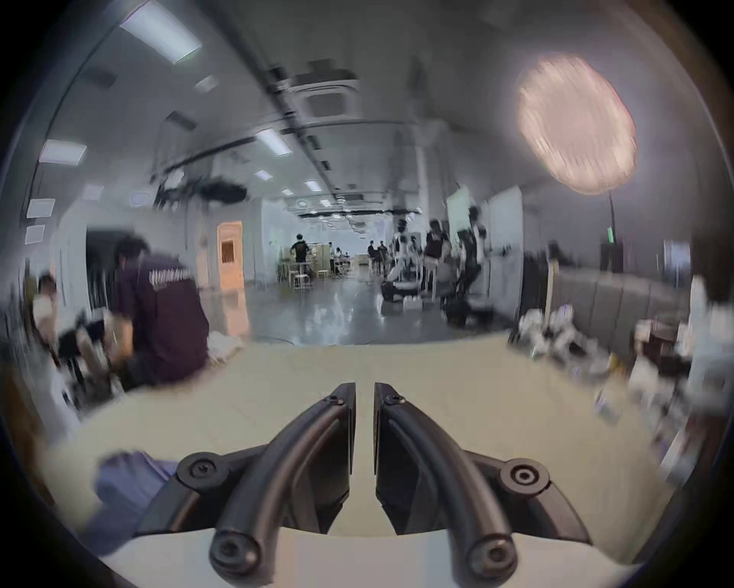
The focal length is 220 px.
Camera-to-point (233, 251) range?
A: 40 feet
B: 19 feet
C: 4 feet
D: 9 feet
B
What is the Euclidean distance between point (202, 273) and point (466, 320)?
A: 24 feet
B: 36 feet
C: 16 feet
D: 56 feet
A
Any idea how far point (377, 238) is from point (402, 187)?
A: 16 feet
B: 5 feet
C: 3 feet
D: 9 feet
B
What depth does the camera see point (202, 273) at?
A: 18 feet
B: 65 feet
C: 122 feet
D: 34 feet
A
Ranking point (377, 238) and point (466, 320) by distance from the camera, which comes out farther?
A: point (377, 238)
B: point (466, 320)
A
What margin of depth does point (402, 187) have over point (395, 335)?
A: 5 feet
B: 10 feet
B
